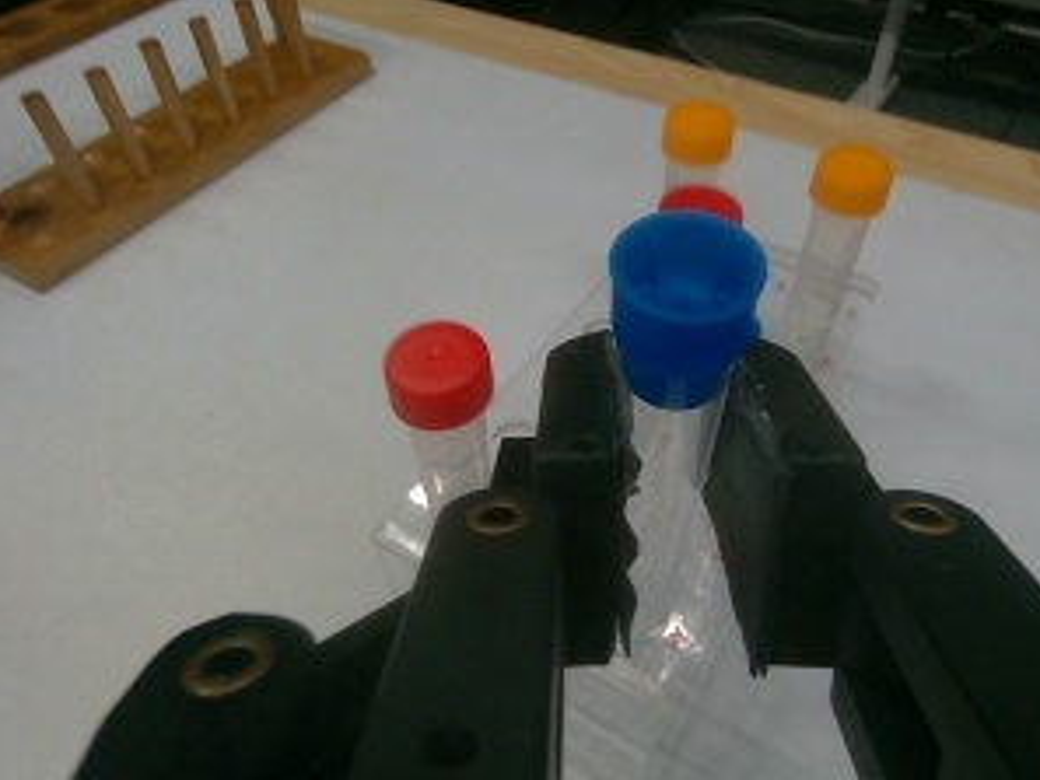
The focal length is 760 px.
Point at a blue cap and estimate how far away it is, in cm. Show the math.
Pixel: (688, 264)
Edges: (614, 309), (754, 309)
Size in the image = 754 - 614 = 140 px
True size ≈ 1.2 cm
Distance = focal length * true size / size in the image = 760 * 1.2 / 140 = 6.5 cm
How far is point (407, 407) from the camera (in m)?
0.146
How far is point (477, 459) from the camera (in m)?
0.164
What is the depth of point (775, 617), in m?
0.078
